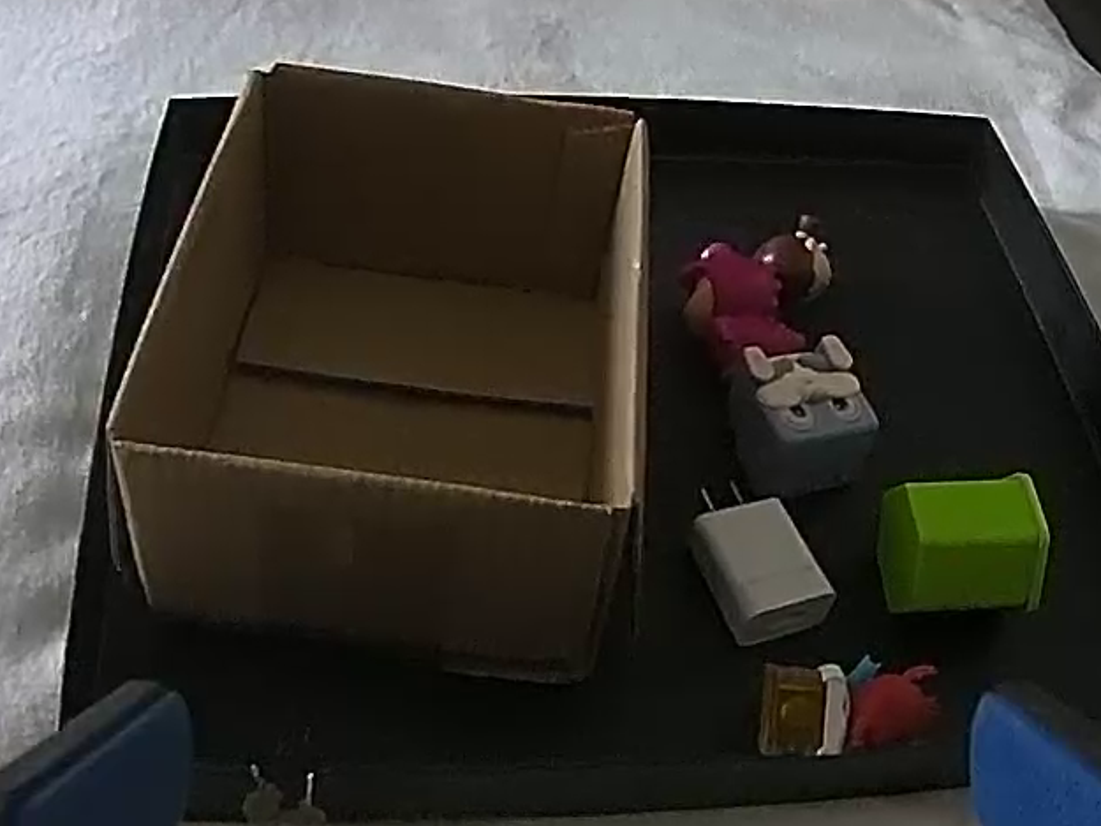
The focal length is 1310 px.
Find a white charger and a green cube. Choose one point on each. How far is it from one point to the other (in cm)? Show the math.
White charger: pixel (761, 576), depth ≈ 42.1 cm
Green cube: pixel (964, 545), depth ≈ 40.9 cm
Offset in the image plane ≈ 6.6 cm
Depth offset = 42.1 − 40.9 = 1.2 cm
Straight-line distance = √(offset in the image plane² + depth offset²) = √(6.6² + 1.2²) = 6.7 cm
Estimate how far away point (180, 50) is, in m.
0.67
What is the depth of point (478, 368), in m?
0.48
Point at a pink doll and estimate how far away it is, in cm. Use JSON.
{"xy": [753, 286], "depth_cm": 50.2}
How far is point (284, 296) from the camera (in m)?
0.50
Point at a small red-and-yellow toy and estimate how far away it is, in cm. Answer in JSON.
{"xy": [872, 708], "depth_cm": 38.3}
